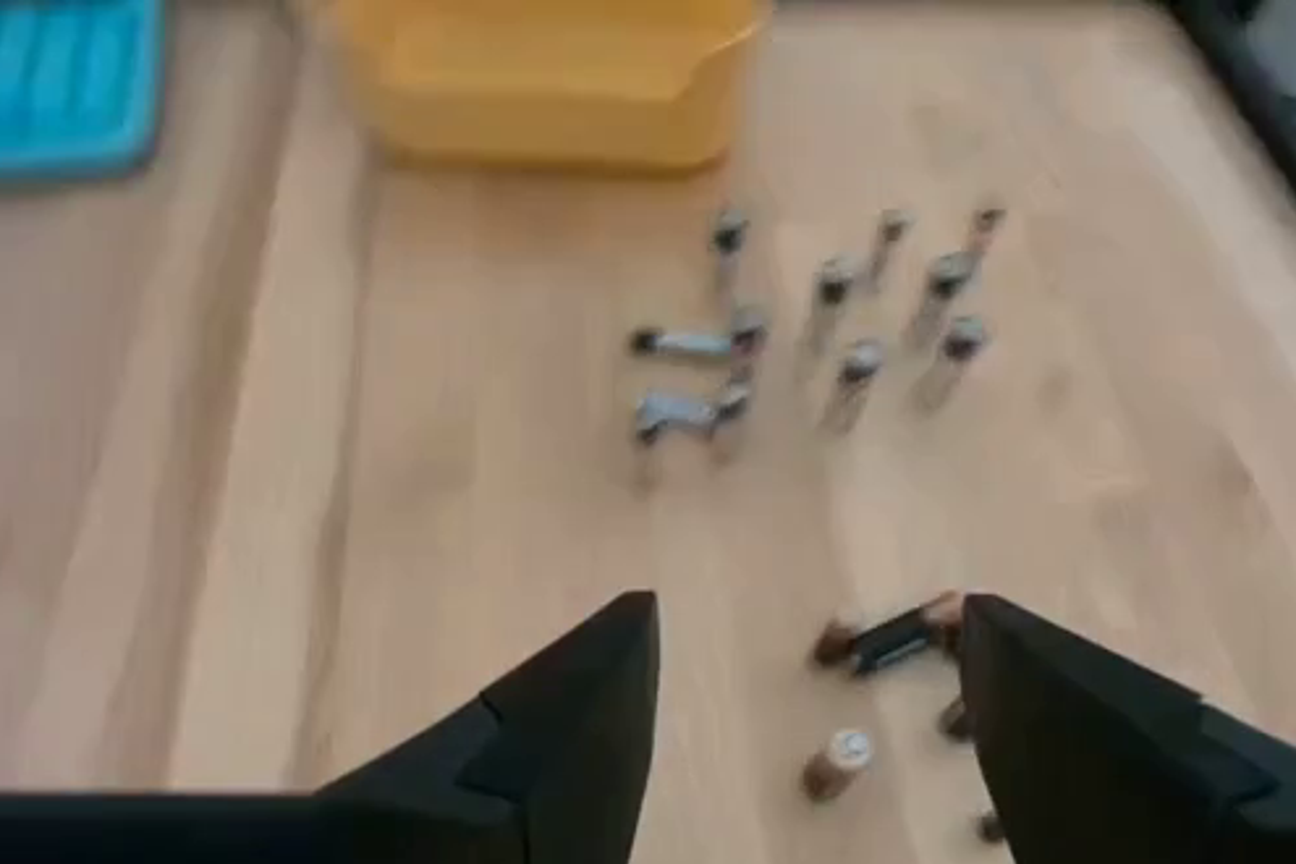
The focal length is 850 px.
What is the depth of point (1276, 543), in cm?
34.0
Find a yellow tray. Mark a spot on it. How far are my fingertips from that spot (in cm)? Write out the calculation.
Where the fingertips would meet: at (817, 621), depth ≈ 10.9 cm
Yellow tray: at (496, 79), depth ≈ 37.2 cm
Ahead = object depth − fingertip depth = 37.2 − 10.9 = 26.3 cm
Right of the fingertips ≈ -11.7 cm
Down from the fingertips ≈ -19.5 cm
Distance = √(ahead² + right² + down²) = √(26.3² + (-11.7)² + (-19.5)²) = 34.8 cm
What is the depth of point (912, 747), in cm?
28.5
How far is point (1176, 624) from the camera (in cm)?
31.8
